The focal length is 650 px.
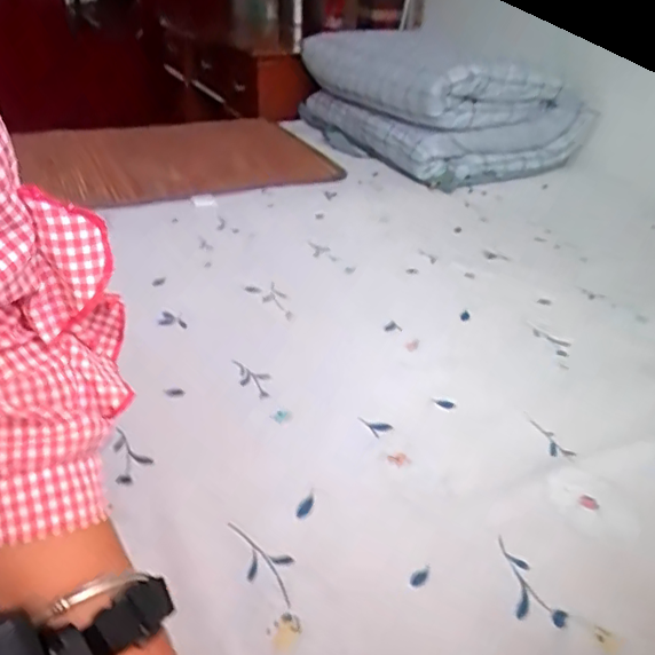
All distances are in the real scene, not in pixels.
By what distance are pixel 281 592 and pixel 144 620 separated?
238mm

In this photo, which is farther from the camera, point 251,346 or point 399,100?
point 399,100

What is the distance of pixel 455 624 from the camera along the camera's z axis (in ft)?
1.688

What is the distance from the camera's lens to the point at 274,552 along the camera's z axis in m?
0.565

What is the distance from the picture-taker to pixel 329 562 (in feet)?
1.843

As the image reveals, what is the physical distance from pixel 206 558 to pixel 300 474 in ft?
0.441

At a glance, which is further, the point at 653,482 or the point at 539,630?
the point at 653,482

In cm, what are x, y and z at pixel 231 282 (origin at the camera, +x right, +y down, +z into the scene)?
(-14.9, -7.0, 100.7)

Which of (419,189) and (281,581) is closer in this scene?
(281,581)

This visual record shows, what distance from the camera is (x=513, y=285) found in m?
1.034

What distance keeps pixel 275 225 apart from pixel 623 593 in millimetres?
849

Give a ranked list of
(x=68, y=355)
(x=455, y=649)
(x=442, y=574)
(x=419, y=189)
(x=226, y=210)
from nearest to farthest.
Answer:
1. (x=68, y=355)
2. (x=455, y=649)
3. (x=442, y=574)
4. (x=226, y=210)
5. (x=419, y=189)

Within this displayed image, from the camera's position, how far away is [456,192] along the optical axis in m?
1.418

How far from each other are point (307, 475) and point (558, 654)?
0.268 m

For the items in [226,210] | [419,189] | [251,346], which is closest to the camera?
[251,346]

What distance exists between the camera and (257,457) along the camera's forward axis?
2.190ft

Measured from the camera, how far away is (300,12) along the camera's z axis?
225.5 cm

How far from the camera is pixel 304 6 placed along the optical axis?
2230 millimetres

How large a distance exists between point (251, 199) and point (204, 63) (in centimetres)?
126.3

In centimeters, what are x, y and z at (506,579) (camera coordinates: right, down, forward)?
(14.9, 21.1, 53.9)

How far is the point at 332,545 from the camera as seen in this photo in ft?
1.901

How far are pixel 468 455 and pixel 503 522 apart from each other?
0.089 metres

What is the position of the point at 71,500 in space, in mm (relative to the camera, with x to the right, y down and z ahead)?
(-125, 84, 314)
